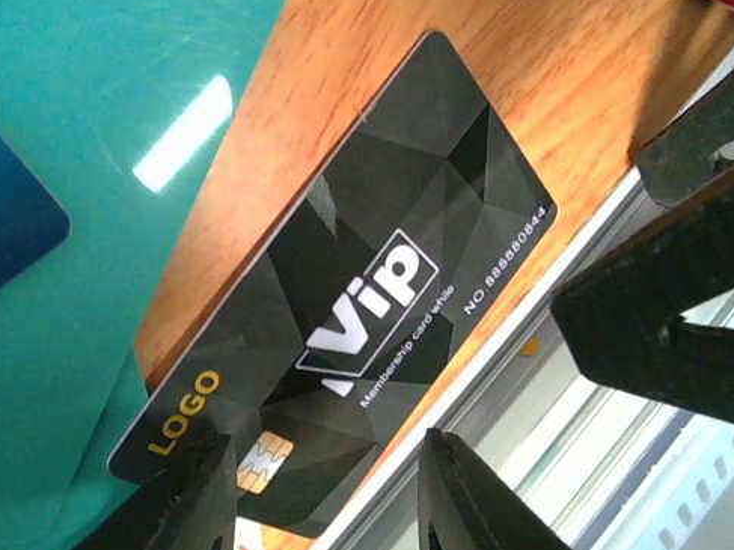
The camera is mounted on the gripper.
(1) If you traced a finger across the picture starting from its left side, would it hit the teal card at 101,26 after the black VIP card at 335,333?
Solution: No.
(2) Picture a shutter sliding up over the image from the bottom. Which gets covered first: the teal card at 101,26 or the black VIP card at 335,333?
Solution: The black VIP card.
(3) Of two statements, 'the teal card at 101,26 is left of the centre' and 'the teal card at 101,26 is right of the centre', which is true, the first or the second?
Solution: The first.
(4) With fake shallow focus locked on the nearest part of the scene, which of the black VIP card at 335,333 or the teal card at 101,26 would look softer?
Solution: The black VIP card.
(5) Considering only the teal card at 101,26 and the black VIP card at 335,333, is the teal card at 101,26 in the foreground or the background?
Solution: The foreground.
